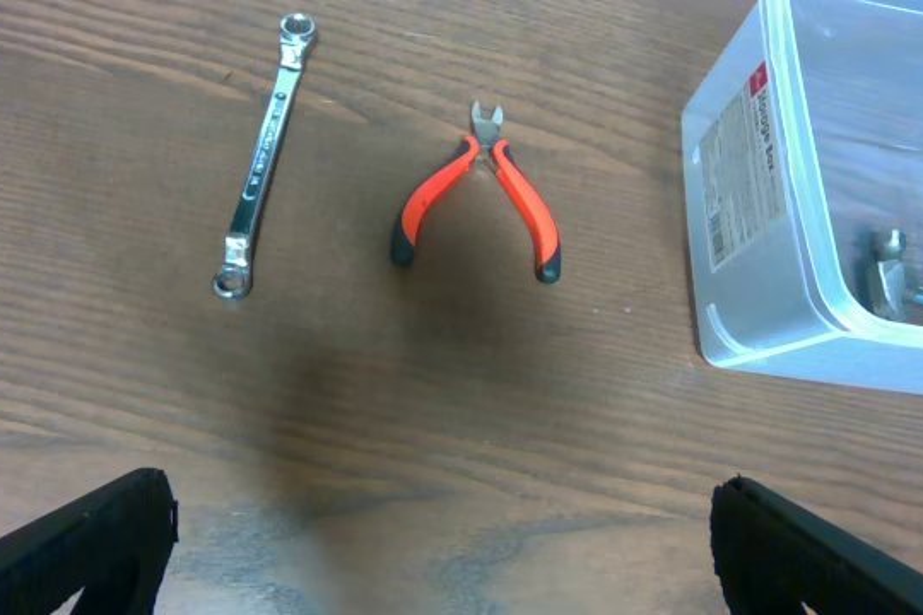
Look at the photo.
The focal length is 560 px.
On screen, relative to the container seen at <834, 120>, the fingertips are lower.
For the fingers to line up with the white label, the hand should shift 13 cm right.
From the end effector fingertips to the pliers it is 25 cm.
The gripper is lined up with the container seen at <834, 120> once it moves 24 cm right and 3 cm up.
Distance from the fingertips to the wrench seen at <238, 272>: 19 cm.
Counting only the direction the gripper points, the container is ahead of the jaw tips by 29 cm.
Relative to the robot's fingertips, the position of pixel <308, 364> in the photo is higher.
